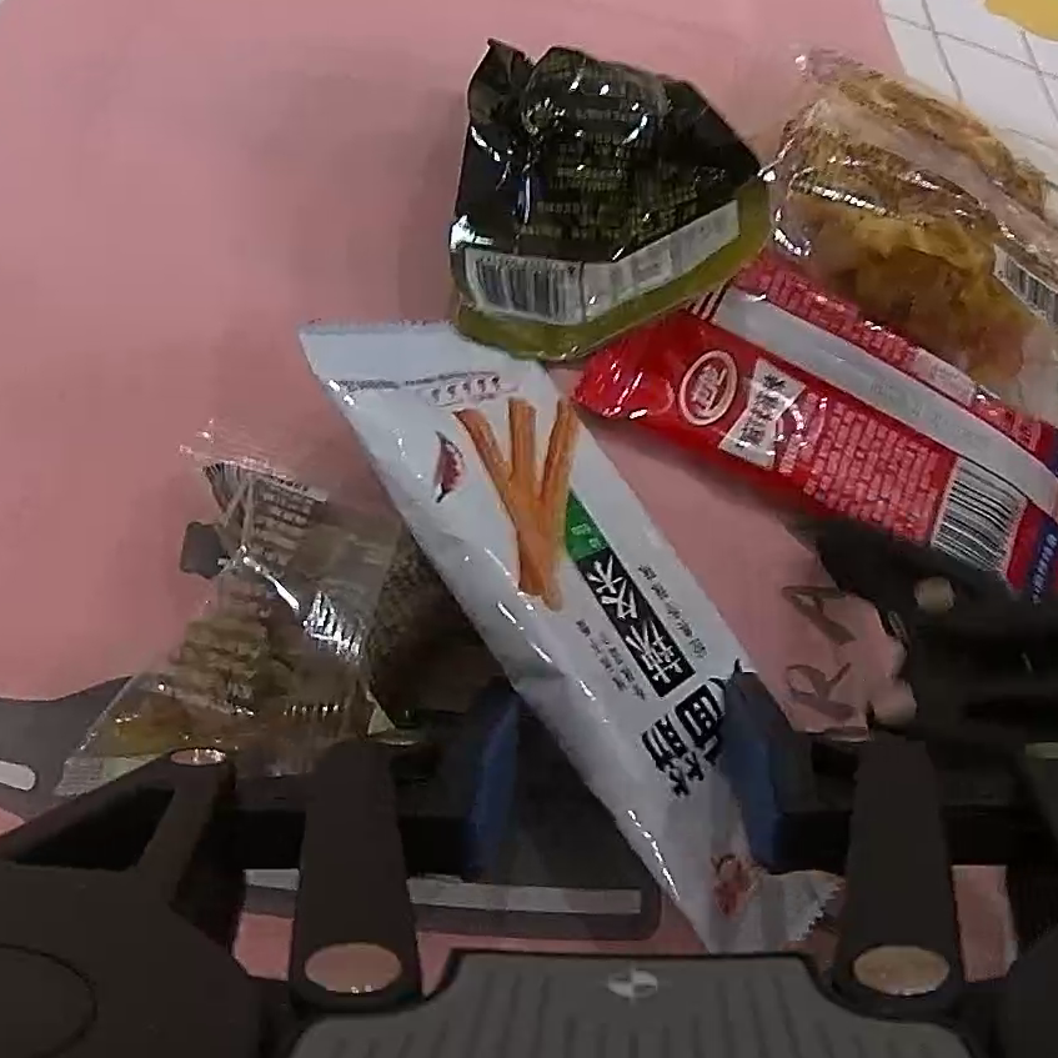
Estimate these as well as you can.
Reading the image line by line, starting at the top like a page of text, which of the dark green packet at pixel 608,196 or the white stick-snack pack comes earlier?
the dark green packet

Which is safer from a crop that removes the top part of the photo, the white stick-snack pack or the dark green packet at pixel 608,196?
the white stick-snack pack

